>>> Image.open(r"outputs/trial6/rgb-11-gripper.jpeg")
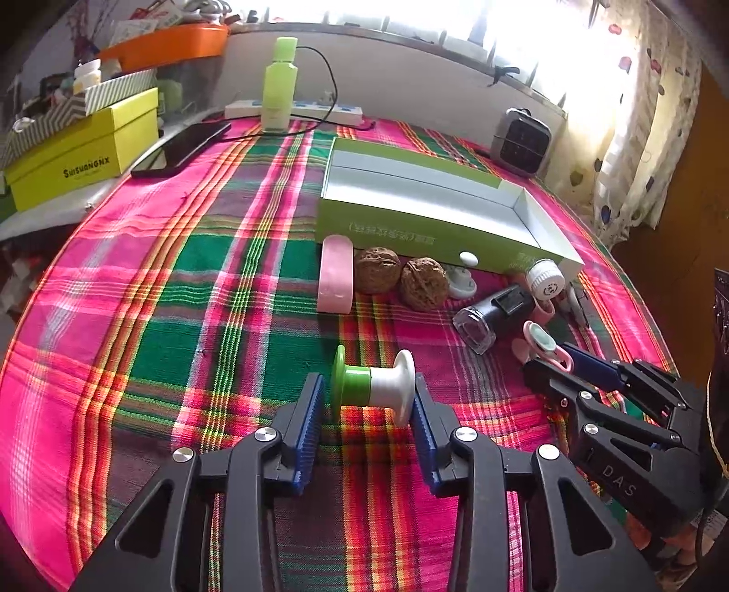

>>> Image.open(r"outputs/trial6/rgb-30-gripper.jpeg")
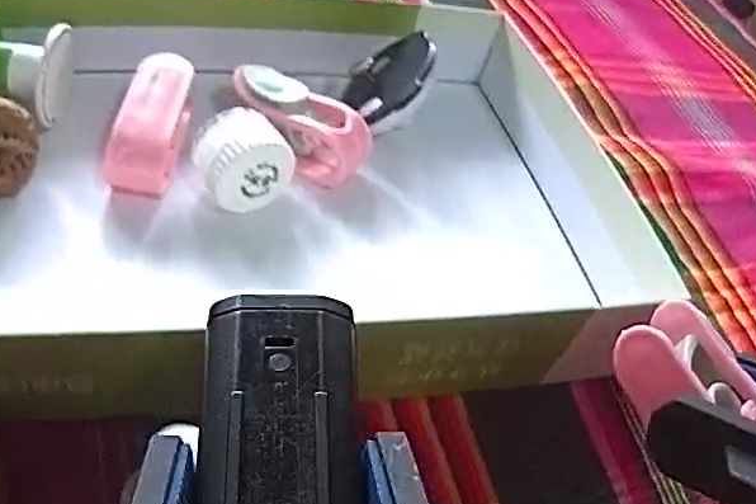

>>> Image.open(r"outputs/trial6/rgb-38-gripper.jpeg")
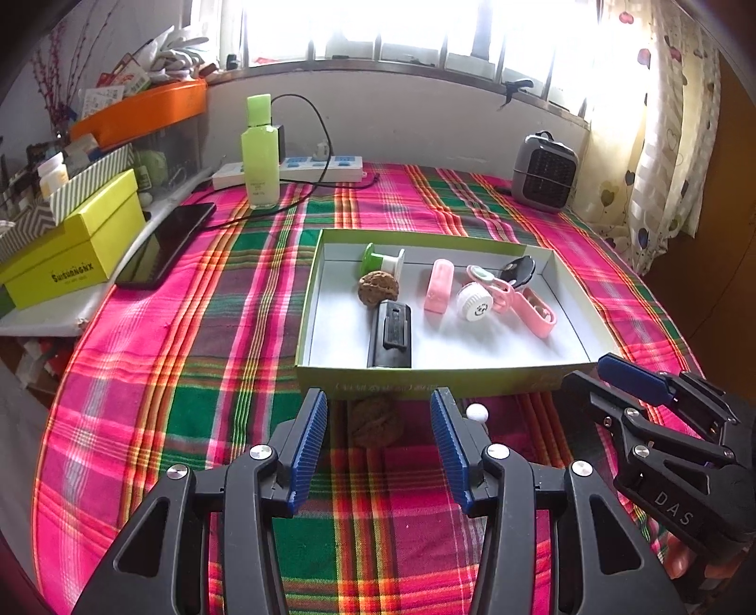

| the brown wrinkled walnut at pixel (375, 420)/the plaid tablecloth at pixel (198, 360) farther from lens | The plaid tablecloth. |
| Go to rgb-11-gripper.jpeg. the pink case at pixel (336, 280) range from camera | 6 in. |
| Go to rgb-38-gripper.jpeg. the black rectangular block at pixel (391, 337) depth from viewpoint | 7 in. |
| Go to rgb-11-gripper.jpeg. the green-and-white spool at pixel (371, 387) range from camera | 4 in. |
